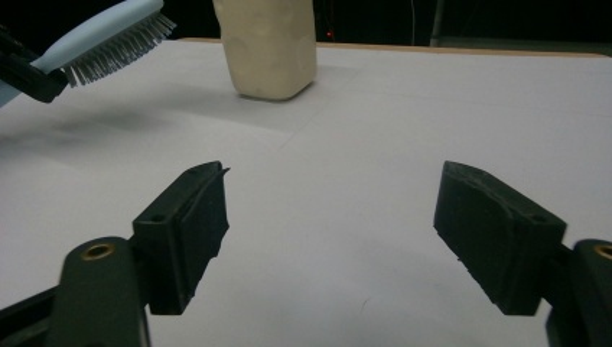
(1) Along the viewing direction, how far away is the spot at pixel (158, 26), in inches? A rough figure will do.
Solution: 12
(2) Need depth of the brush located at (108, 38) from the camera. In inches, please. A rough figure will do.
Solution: 11
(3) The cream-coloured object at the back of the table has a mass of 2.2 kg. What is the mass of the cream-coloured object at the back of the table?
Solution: Its mass is 2.2 kg.
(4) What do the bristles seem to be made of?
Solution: They look like thin metal wire or stiff plastic.
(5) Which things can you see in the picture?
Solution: I can see a light blue brush, a cream-coloured container-like object, a white tabletop and the black fingers of a gripper.
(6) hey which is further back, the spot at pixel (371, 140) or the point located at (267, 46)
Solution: point located at (267, 46)
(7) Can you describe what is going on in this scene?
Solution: A dark two-fingered gripper is open over a pale, mostly bare surface. Beyond it, a bristled item is held up at the left by something black, and a cream-coloured object stands near the back edge. The background behind the table is dark.
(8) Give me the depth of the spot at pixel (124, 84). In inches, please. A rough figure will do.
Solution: 17
